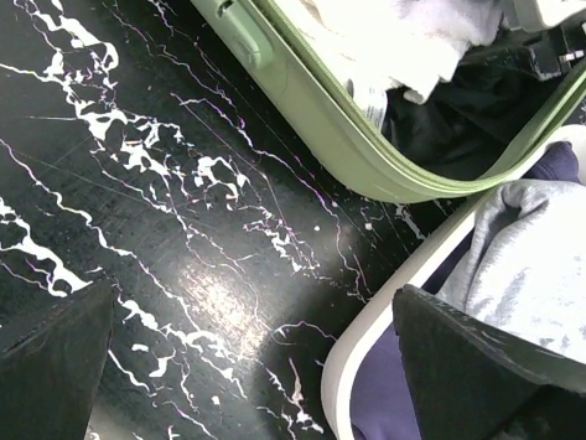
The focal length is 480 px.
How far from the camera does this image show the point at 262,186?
387 mm

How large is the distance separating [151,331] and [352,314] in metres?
0.163

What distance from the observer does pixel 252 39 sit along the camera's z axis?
0.982 feet

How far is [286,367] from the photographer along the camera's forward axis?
0.373 m

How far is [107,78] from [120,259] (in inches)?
5.30

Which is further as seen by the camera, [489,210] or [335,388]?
[489,210]

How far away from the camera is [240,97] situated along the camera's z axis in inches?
15.38

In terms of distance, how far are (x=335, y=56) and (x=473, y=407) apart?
0.992 ft

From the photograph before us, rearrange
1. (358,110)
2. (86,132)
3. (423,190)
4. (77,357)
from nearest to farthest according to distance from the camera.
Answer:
(77,357) < (358,110) < (423,190) < (86,132)

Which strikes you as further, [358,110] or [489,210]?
[489,210]

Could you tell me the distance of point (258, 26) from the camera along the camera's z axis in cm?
29.7

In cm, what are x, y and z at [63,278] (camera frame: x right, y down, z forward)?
(-15.7, 4.0, 31.9)

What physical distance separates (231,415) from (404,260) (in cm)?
19.6

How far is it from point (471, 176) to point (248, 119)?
174 mm

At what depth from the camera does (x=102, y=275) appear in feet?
1.081

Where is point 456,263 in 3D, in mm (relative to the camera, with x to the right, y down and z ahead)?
(123, 33, 372)

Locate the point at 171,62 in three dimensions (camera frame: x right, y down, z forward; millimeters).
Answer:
(-94, -122, 372)

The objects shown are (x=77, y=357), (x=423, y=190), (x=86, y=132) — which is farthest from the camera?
(x=86, y=132)

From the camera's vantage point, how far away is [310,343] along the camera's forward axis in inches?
15.10

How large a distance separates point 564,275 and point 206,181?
29.3cm

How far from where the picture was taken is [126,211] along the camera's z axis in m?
0.342

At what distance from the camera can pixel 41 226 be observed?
1.045 feet

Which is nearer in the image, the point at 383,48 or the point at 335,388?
the point at 335,388
